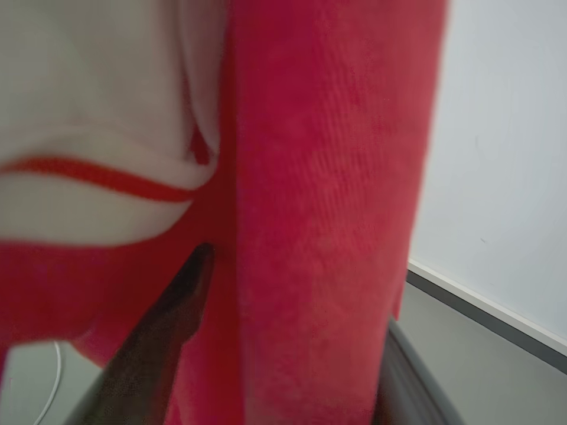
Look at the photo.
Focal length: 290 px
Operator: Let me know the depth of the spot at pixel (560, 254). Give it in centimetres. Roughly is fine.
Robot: ~50cm
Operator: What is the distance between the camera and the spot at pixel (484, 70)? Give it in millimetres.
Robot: ~483mm
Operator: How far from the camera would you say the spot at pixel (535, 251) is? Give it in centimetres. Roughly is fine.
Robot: ~52cm
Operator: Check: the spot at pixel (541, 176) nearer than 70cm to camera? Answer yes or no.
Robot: yes
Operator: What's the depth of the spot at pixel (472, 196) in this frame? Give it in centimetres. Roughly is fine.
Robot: ~57cm
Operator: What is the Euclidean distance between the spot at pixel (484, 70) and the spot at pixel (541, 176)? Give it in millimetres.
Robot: ~197mm
